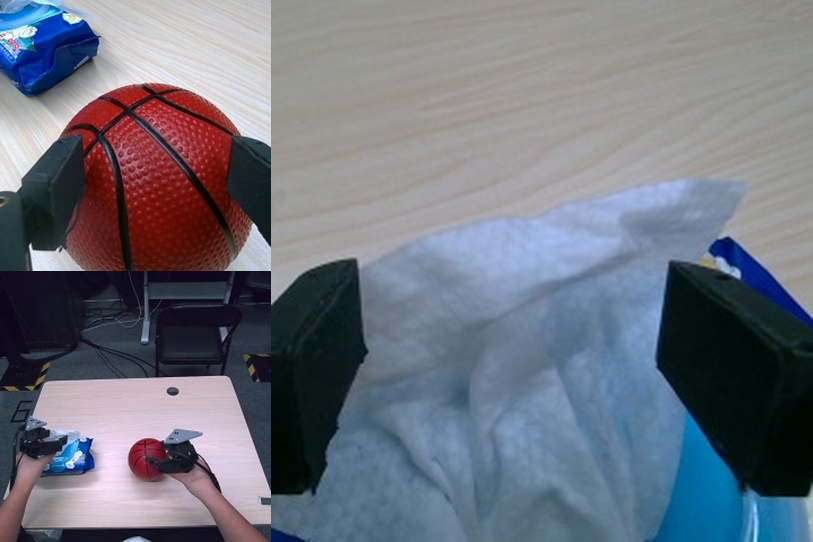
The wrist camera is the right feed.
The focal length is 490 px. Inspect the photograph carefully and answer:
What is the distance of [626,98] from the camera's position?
0.311 metres

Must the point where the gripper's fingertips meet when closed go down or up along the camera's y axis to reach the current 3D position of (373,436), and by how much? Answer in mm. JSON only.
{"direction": "down", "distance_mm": 54}

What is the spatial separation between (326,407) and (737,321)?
6.7 cm

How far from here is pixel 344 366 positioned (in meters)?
0.086

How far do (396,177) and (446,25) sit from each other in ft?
0.469

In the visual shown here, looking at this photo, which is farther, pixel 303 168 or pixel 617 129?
pixel 617 129

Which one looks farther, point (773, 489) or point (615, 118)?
point (615, 118)

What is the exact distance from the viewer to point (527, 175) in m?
0.267

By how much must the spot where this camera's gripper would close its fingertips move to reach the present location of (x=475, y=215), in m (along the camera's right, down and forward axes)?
(-0.028, -0.036, 0.133)

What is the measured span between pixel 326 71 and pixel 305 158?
77 mm

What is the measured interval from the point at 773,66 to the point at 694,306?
313 mm

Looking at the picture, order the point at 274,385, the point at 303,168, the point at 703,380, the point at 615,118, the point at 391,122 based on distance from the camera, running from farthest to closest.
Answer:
the point at 615,118
the point at 391,122
the point at 303,168
the point at 703,380
the point at 274,385

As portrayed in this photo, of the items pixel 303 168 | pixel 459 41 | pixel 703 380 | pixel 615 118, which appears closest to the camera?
pixel 703 380

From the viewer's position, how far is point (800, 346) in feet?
0.242

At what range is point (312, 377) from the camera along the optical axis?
0.071 metres

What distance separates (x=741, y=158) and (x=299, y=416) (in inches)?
11.12

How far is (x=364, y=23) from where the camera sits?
0.323 meters

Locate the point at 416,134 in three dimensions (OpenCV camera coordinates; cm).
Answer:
(-7.2, -7.8, 27.2)

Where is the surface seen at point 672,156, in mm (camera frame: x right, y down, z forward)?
(71, -64, 287)

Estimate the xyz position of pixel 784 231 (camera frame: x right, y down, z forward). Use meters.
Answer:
(0.121, -0.020, 0.268)

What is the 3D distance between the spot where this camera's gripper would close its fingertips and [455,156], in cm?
17.4

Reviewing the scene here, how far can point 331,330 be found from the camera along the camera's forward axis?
80 millimetres

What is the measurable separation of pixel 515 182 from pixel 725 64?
0.178 meters

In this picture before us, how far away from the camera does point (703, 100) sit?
1.045 feet

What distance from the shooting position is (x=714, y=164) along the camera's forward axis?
0.289m

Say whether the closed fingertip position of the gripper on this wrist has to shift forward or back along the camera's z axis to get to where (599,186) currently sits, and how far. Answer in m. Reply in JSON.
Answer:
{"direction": "forward", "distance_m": 0.155}

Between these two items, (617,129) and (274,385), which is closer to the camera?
(274,385)
